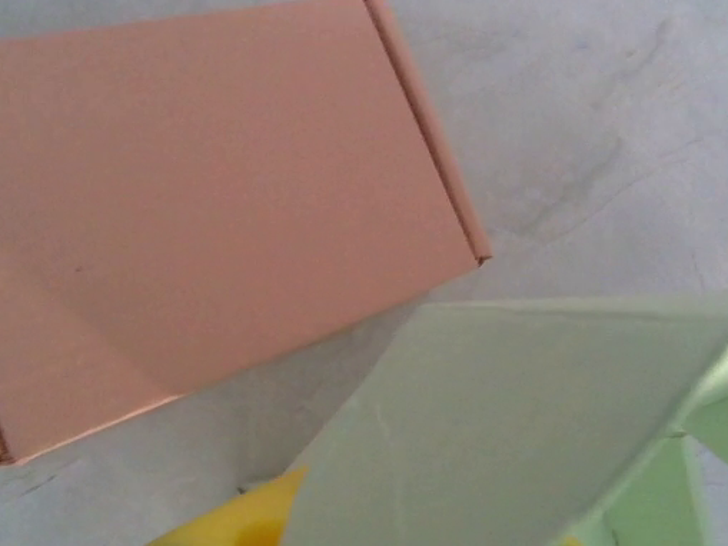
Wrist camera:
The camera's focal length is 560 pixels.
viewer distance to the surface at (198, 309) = 146 millimetres
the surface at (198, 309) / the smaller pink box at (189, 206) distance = 28 millimetres
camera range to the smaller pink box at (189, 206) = 151 millimetres
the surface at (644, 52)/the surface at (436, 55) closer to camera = the surface at (436, 55)
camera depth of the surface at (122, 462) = 168 millimetres
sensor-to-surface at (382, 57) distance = 187 millimetres
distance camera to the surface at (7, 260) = 131 millimetres
